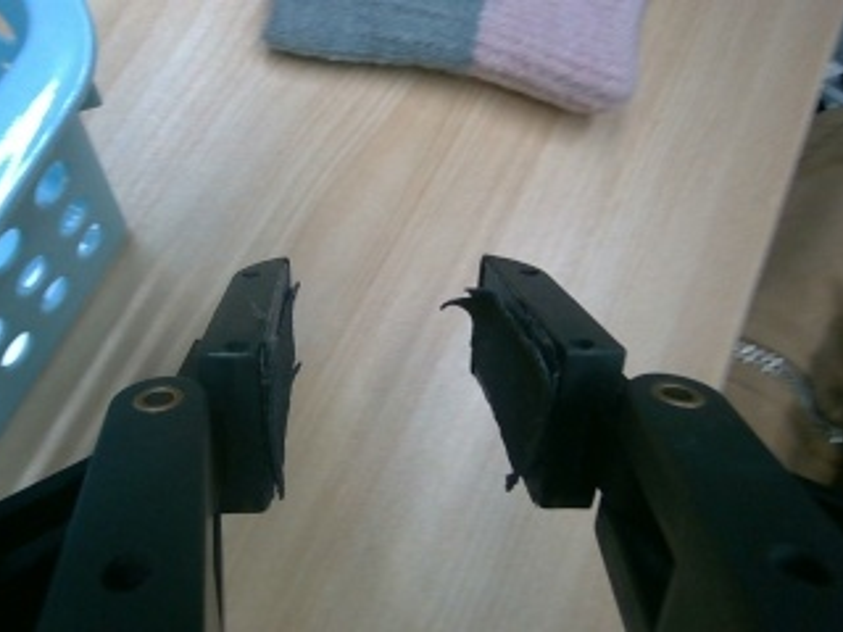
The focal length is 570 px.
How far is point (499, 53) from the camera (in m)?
0.18
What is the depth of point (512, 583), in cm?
15.4
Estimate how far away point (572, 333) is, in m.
0.08
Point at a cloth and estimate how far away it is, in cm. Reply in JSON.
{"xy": [551, 48], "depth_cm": 18.5}
